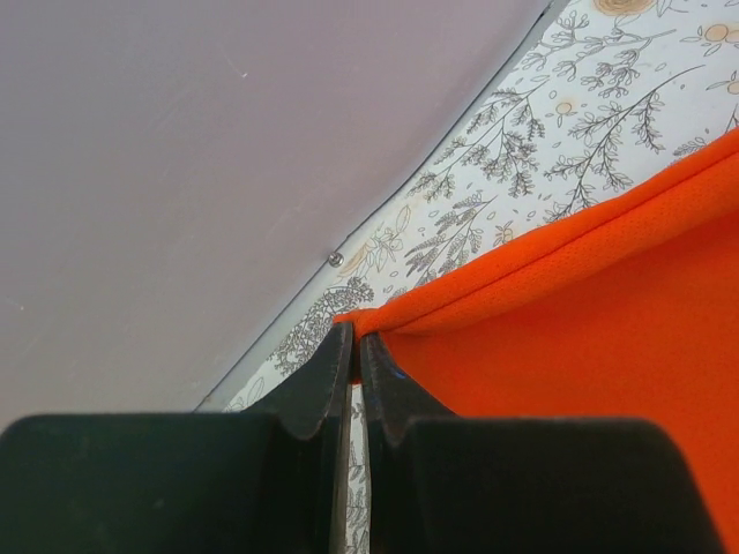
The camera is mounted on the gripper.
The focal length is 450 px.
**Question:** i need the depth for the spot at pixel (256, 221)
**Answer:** 27.2 cm

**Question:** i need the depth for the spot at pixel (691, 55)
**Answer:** 27.1 cm

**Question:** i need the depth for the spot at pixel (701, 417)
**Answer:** 17.8 cm

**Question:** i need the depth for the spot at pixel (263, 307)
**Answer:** 31.9 cm

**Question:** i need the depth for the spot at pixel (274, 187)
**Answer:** 26.6 cm

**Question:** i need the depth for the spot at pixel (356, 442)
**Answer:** 10.4 cm

